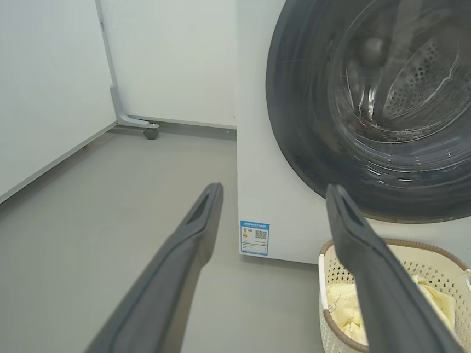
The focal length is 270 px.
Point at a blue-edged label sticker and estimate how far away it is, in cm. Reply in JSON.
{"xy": [253, 229], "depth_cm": 58.9}
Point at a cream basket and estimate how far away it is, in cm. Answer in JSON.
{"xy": [425, 259], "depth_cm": 54.5}
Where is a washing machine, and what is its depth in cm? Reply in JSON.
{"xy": [430, 70], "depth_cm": 43.3}
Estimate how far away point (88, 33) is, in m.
0.94
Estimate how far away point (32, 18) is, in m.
0.72
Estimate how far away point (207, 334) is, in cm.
50.7
